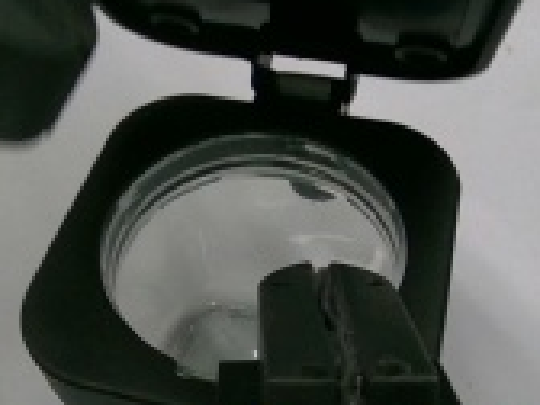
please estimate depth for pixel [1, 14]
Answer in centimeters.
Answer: Estimated at 8.5 cm.
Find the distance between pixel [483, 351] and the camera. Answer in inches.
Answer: Approximately 8.0 in.
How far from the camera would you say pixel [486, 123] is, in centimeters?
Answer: About 26.7 cm.
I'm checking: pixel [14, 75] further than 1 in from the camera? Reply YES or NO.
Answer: YES
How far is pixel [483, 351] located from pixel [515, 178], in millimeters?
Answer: The distance is about 73 mm.
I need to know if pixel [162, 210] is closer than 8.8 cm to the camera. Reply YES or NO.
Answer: NO
